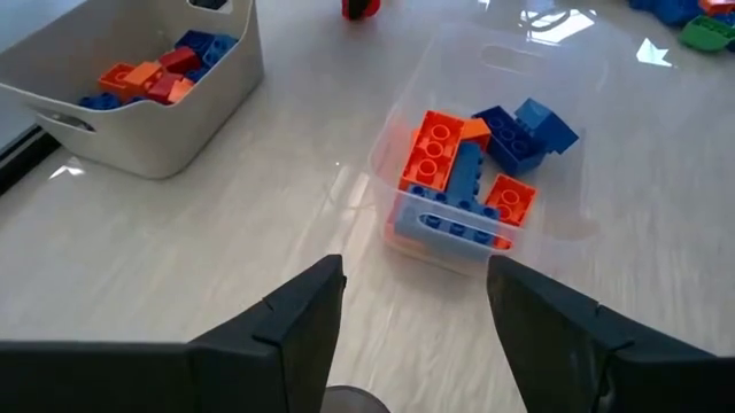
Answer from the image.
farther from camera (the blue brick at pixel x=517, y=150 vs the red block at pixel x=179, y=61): the red block
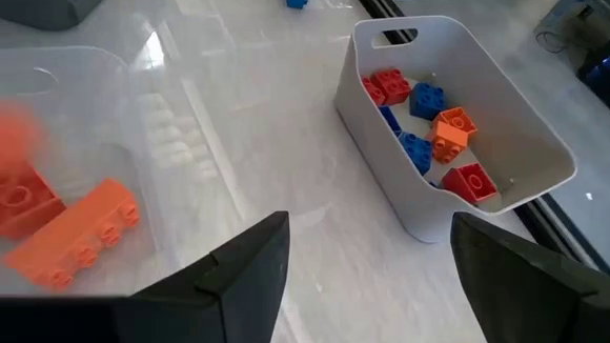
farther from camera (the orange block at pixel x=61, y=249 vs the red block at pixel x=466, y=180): the red block
